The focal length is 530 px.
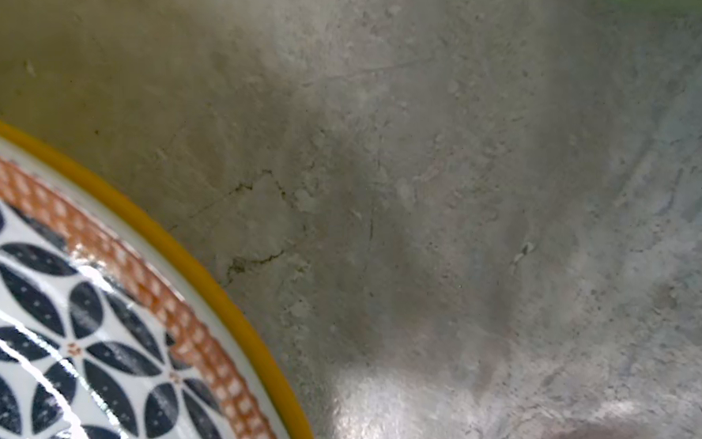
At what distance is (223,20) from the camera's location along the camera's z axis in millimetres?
119

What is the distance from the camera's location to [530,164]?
0.424 feet

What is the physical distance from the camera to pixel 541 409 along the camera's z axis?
0.139 meters

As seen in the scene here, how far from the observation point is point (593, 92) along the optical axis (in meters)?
0.128

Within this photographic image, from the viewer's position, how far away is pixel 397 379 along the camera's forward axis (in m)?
0.135

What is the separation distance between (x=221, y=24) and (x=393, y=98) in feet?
0.137

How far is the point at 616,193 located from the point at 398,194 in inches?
2.01

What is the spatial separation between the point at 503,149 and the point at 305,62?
1.95 inches

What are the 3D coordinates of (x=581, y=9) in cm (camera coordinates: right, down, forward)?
(5.1, -4.4, 12.5)

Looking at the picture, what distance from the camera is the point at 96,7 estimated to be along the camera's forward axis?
0.117 m

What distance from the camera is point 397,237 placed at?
130 mm

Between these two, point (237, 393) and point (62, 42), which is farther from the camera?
point (62, 42)

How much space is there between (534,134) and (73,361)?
11.3cm

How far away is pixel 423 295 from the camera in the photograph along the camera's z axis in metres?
0.132

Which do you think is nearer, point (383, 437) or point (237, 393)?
point (237, 393)

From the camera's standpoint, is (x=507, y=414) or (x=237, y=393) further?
(x=507, y=414)

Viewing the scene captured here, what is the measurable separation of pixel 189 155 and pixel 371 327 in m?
0.059

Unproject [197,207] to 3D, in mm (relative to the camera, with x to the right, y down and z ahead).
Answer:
(-37, -3, 125)

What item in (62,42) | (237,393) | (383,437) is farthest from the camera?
(383,437)

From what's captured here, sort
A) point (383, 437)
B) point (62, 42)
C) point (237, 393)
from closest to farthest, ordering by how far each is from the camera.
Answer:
point (237, 393), point (62, 42), point (383, 437)

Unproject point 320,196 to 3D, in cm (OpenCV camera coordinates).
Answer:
(-0.7, -0.5, 12.7)

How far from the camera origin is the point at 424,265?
0.131 m

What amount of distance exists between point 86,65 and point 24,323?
5.5 cm
